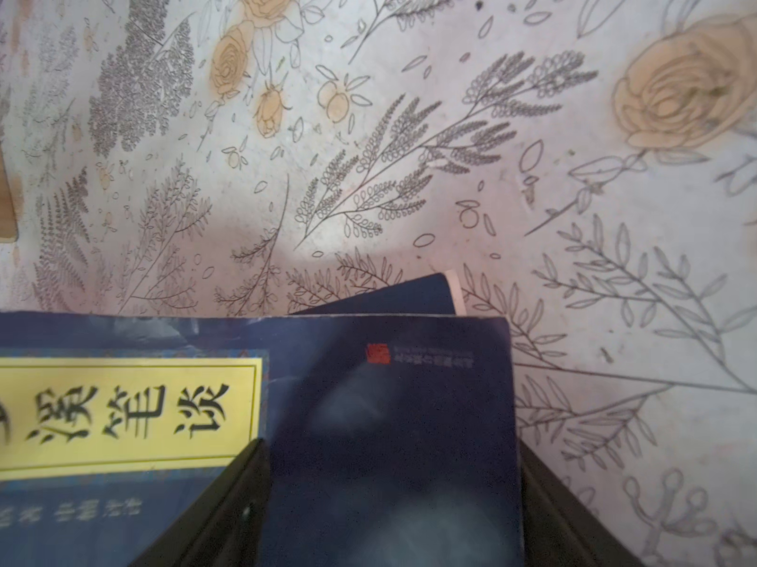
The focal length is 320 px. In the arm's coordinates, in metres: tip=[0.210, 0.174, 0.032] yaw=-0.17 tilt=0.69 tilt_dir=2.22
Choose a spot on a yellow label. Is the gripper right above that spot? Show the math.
Yellow label: at (33, 418)
Going straight down, the gripper lands at: (382, 458)
Offset right in the picture ≈ -0.081 m
Offset up in the picture ≈ 0.013 m
Picture right, in the arm's axes = (cos(yaw), sin(yaw)) = (cos(-0.17), sin(-0.17)) = (0.986, -0.169)
Picture up, in the arm's axes = (-sin(yaw), cos(yaw)) = (0.169, 0.986)
Move = offset right × picture right + offset up × picture up = -0.081 × (0.986, -0.169) + 0.013 × (0.169, 0.986) = (-0.078, 0.027) m
Target = tip + move = (0.210, 0.174) + (-0.078, 0.027) = (0.132, 0.201) m
Length of the move = √((-0.078)² + 0.027²) = 0.083 m
Lined up (within 0.02 m)? 0.083 ≥ 0.02, so no
